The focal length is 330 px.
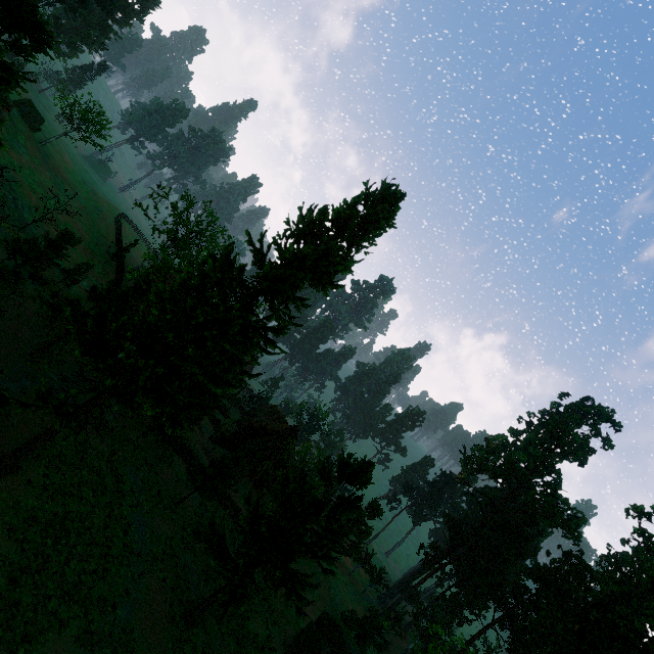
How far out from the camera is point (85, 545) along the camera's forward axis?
56.7 ft

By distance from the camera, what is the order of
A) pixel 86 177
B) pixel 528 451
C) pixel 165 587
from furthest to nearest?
1. pixel 86 177
2. pixel 528 451
3. pixel 165 587

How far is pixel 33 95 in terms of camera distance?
69.2 m

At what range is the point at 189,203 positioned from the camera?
4559cm

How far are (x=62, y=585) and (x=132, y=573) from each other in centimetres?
384

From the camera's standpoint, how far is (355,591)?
164 ft

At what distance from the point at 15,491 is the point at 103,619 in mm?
7557

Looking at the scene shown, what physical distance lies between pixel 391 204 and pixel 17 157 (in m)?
45.5

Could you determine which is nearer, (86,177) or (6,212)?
(6,212)

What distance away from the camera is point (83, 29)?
2707 inches

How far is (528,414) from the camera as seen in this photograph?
64.8 meters

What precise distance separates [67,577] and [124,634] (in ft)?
12.9

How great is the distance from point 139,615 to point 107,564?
3104 millimetres

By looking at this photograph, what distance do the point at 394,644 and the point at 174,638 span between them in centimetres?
4926

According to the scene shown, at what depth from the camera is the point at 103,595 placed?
16422mm

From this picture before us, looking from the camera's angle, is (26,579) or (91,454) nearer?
(26,579)

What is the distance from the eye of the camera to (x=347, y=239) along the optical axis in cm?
1800

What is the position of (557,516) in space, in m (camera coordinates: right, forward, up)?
(35.74, 50.72, -29.40)

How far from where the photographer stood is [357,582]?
54.0 meters

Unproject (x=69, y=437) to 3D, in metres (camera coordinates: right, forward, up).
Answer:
(-16.03, 20.39, -6.91)

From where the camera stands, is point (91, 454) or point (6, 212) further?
point (6, 212)

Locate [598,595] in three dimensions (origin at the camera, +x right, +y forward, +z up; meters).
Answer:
(26.68, 32.16, -26.38)

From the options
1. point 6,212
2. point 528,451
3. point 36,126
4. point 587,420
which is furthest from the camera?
point 587,420
